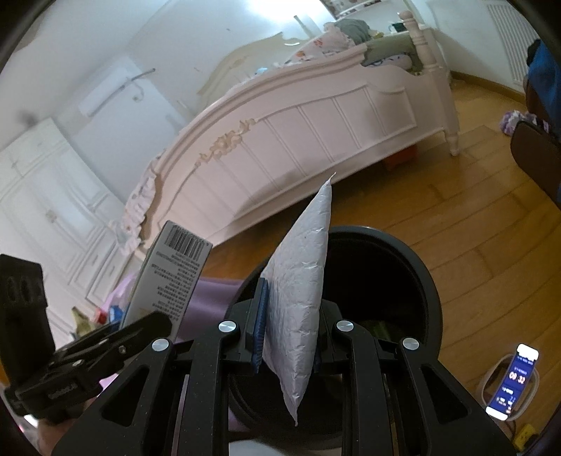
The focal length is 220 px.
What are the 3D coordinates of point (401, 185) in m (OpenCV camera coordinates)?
(0.540, -0.220, 0.852)

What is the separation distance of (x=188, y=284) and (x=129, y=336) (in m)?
0.066

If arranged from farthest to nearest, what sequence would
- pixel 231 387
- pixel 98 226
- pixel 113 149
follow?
pixel 113 149 → pixel 98 226 → pixel 231 387

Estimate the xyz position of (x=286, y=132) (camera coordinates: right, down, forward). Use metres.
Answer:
(0.018, -0.392, 0.774)

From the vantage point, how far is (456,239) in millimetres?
551

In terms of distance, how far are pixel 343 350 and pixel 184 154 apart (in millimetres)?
948

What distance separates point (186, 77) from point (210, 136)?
2368mm

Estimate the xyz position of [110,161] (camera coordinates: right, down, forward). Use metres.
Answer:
(-2.222, -0.943, 2.059)

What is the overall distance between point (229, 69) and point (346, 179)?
223.9 centimetres

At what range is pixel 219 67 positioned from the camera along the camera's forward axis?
2.049 meters

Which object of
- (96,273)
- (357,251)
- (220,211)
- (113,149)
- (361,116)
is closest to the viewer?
(357,251)

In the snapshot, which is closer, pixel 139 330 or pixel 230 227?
pixel 139 330

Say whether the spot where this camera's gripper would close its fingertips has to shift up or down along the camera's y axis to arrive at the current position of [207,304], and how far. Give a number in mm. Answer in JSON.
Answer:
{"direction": "down", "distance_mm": 78}

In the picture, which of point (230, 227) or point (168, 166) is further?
point (230, 227)

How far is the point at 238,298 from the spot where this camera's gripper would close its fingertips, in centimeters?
18.9

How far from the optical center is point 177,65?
1.986 m

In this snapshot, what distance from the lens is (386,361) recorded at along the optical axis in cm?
6.2

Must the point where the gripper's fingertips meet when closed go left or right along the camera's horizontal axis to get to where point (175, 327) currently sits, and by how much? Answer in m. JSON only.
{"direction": "left", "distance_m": 0.081}

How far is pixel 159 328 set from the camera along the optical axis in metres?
0.113

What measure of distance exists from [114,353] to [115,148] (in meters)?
3.105

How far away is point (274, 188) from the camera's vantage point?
3.125 ft

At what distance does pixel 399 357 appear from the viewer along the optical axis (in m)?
0.060

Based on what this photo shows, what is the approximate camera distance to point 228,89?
226.6 centimetres

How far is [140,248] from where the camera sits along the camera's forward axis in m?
1.160

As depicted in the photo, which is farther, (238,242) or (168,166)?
(238,242)

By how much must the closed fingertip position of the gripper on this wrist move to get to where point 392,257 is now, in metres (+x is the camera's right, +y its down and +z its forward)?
(0.129, -0.009, 0.100)

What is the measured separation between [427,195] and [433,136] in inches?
19.14
